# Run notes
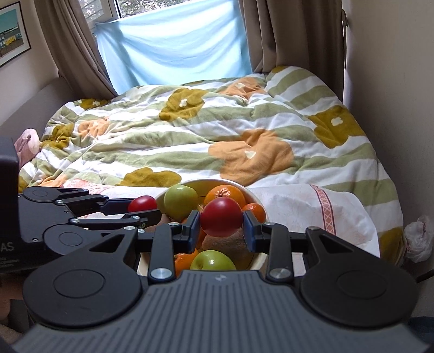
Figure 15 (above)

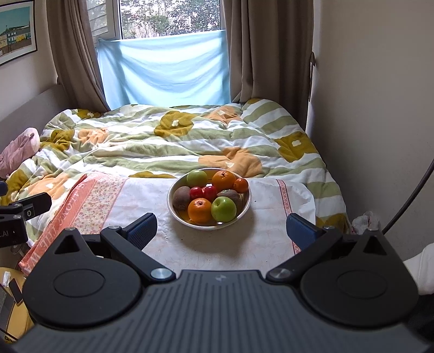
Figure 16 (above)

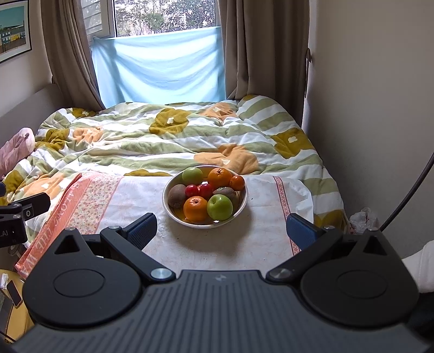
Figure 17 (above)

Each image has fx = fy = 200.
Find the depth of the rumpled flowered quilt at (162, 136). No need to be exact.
1073 millimetres.
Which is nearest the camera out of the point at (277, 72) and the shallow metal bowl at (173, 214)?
The shallow metal bowl at (173, 214).
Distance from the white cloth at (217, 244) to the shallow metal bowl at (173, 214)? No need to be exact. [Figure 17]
116 millimetres.
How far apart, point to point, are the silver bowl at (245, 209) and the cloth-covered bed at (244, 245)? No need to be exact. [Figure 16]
78 millimetres.
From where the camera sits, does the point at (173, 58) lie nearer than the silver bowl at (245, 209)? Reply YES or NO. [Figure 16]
NO.
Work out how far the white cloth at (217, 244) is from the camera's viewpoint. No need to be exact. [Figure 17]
393 millimetres.
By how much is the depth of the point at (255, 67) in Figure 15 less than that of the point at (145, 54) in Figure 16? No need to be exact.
264 millimetres.
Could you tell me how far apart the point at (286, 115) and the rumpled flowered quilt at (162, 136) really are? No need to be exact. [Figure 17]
722 millimetres.
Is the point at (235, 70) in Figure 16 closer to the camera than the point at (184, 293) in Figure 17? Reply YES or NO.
NO.
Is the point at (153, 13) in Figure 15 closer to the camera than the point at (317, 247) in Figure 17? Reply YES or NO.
NO.
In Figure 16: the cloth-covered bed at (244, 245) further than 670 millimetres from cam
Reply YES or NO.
NO.
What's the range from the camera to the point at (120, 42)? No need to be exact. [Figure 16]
1324 millimetres.
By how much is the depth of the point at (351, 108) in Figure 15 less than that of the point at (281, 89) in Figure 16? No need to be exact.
368 millimetres.
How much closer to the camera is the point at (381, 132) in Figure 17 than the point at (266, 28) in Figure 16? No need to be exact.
430 millimetres.
